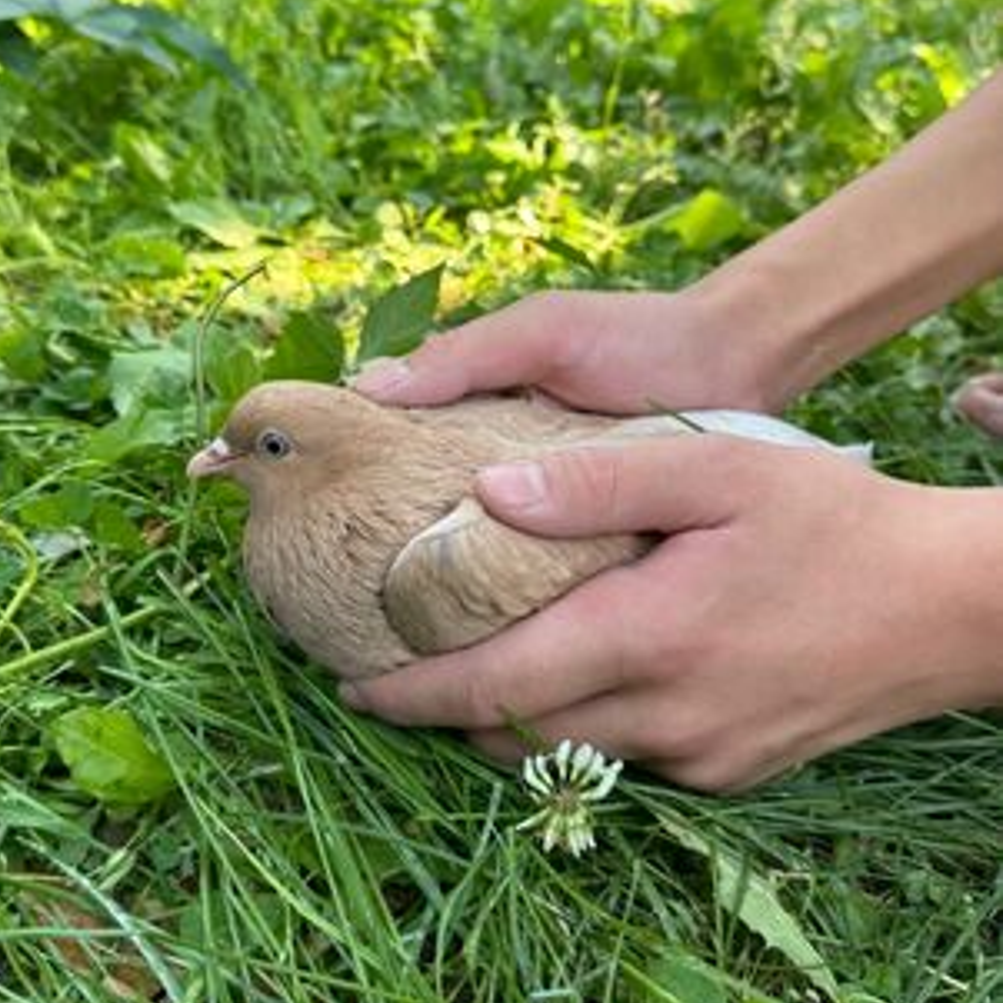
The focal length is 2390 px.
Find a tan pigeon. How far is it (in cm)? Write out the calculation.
Location: (411, 514)
Endpoints: (244, 541), (818, 441)
Span in the image = √((818 − 244)² + (541 − 441)²) = 583 px
True span ≈ 22.7 cm
Depth = focal length × true span ÷ span in the image = 2390 × 22.7 ÷ 583 = 93.1 cm
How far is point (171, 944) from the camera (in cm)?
84.4
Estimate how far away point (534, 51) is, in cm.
167.4
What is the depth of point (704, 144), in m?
1.547
